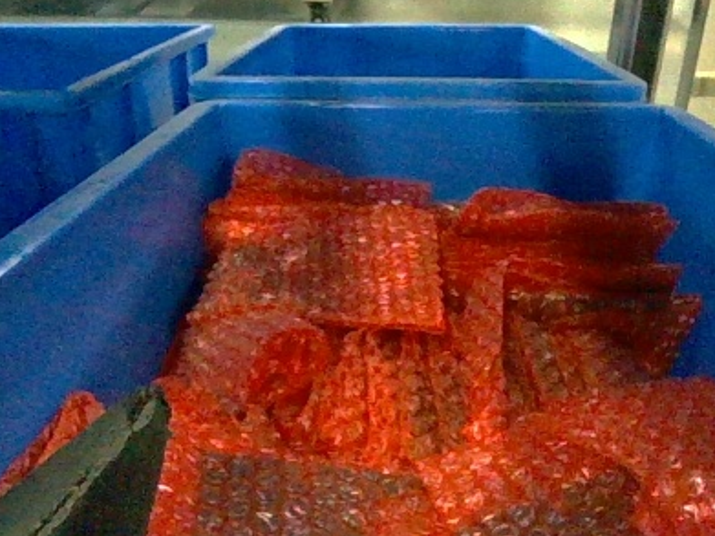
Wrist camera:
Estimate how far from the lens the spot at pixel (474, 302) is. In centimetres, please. 40.0
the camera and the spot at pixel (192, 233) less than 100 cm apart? Yes
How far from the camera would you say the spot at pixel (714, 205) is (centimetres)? 42.1
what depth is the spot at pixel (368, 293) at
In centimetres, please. 40.0
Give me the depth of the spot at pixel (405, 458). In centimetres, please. 30.2
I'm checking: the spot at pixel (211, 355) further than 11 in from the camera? Yes
